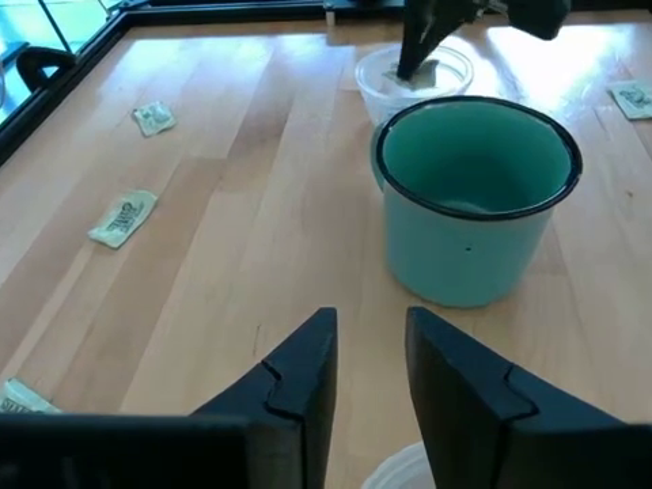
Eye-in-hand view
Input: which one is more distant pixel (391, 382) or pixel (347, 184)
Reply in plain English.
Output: The farther one is pixel (347, 184).
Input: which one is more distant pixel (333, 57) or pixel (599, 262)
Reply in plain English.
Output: The farther one is pixel (333, 57).
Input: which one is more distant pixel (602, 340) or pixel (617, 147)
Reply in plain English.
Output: The farther one is pixel (617, 147).
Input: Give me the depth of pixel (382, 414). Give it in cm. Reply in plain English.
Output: Maybe 25.7 centimetres.
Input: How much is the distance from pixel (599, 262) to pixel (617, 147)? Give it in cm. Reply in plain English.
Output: Best guess: 14.9 centimetres.
